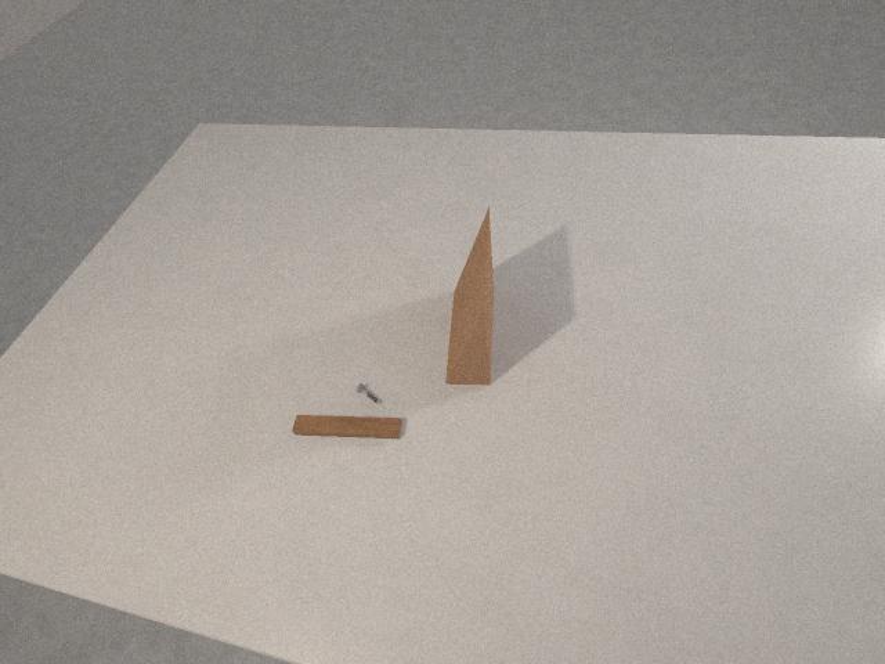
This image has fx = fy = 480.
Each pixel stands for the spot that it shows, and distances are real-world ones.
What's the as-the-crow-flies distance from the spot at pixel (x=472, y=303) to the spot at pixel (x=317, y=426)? 9.2 inches
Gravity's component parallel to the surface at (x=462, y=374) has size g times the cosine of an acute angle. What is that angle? 0°
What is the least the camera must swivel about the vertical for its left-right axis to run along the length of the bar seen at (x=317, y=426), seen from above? 5°
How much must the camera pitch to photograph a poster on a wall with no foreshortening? 55°
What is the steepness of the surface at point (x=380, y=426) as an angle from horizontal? 1°
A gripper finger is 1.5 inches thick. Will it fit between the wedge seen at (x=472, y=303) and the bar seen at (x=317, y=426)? Yes
